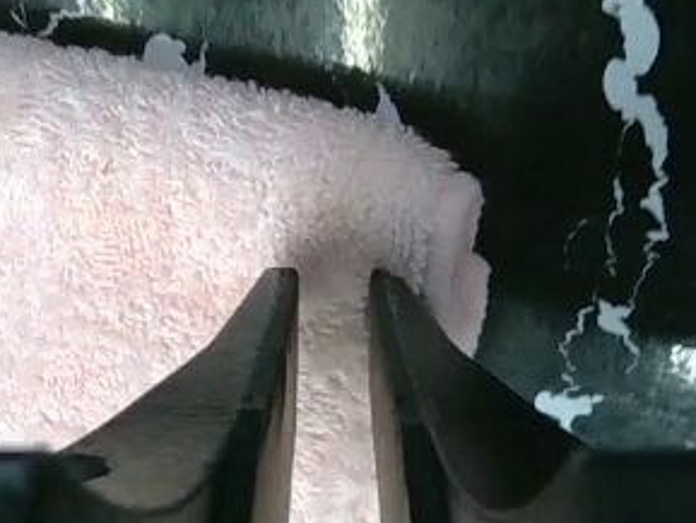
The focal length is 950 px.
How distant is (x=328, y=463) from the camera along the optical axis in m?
0.161

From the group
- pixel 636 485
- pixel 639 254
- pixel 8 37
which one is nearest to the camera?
pixel 636 485

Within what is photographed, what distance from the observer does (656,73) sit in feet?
0.423

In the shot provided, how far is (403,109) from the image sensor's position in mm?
146

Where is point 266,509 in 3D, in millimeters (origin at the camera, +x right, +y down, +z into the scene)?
(-8, 23, 89)

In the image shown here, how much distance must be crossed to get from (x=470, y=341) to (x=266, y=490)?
0.218ft

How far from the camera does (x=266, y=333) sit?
0.378ft

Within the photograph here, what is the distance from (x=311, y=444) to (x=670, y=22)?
0.285ft

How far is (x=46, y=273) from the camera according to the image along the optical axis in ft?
0.543

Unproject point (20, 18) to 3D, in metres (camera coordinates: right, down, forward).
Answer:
(-0.059, -0.044, 0.167)

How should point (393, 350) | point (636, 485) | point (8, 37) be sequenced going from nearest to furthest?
point (636, 485) < point (393, 350) < point (8, 37)

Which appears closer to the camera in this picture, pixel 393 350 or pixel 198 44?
pixel 393 350

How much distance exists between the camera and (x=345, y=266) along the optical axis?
14.8 centimetres

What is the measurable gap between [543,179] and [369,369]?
1.56 inches

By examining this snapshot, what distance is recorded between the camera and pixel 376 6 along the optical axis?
0.140 m

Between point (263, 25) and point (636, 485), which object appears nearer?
point (636, 485)

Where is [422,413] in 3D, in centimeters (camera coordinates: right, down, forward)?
(0.7, 1.4, 9.2)

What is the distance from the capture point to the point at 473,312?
0.494 ft

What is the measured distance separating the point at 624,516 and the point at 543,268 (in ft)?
0.382

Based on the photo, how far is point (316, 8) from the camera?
144 mm

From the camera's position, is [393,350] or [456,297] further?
[456,297]

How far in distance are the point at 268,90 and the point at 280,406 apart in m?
0.061

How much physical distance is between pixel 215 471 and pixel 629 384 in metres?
0.094
